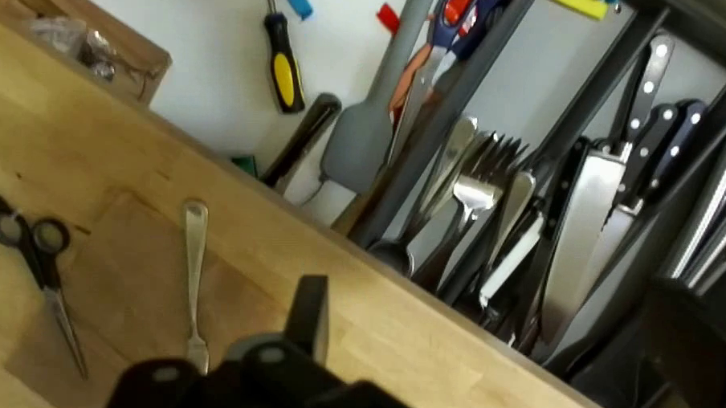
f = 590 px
**Determine whether the spot at (x=142, y=283) is positioned at a distance of less than 30 centimeters from the camera. Write 1 for yes and 0 for no.**
0

**Is the spot at (x=159, y=385) further back in the scene than the spot at (x=667, y=115)? Write 1 for yes and 0 for no.**
0

**What depth does the camera see the spot at (x=574, y=271) at (centimeters)?**
Approx. 58.3 centimeters

**What's the camera depth reading for the cutlery tray at pixel (x=522, y=49) (centimeters)?**
Approx. 55.6 centimeters

**what depth is the spot at (x=601, y=385) at
[centimeters]**
Approx. 58.9 centimeters

**depth of the spot at (x=251, y=44)
[centimeters]**
Approx. 60.5 centimeters

**What is the depth value of the spot at (x=79, y=12) (centimeters)?**
Approx. 59.4 centimeters

